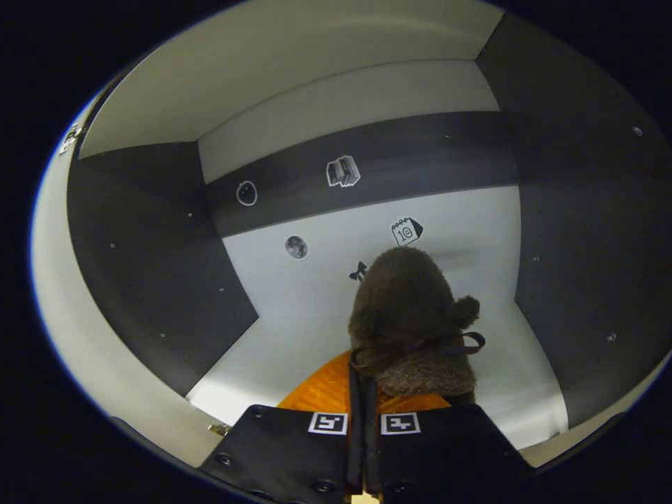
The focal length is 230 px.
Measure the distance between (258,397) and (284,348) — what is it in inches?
4.49

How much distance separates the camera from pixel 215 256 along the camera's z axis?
378 millimetres

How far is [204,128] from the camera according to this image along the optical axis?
0.289m

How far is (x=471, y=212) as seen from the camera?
25.2 centimetres

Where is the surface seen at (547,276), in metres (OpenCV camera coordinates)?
(0.234, 0.030, 0.164)

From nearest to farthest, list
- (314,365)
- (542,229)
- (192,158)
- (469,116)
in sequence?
(542,229) < (469,116) < (314,365) < (192,158)

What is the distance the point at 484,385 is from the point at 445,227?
0.762ft

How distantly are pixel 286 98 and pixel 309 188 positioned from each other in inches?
7.00

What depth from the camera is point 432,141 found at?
0.234 meters

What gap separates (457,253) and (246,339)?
1.341ft

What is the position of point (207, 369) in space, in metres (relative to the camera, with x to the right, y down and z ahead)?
(-0.230, 0.222, 0.286)

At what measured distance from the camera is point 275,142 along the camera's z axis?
0.295 m

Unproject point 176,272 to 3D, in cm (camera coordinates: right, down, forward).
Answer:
(-25.9, 3.5, 28.9)

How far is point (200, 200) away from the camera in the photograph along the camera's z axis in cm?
35.4

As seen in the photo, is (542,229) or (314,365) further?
(314,365)

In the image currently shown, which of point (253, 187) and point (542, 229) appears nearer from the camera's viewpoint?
point (542, 229)

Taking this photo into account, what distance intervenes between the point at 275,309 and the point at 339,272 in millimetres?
181

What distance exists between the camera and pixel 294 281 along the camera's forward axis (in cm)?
38.4

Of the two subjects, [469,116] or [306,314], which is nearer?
[469,116]

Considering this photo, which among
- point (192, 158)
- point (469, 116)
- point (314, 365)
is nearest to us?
point (469, 116)

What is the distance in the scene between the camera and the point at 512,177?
0.211 metres

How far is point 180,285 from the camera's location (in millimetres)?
294

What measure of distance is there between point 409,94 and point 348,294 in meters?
0.359
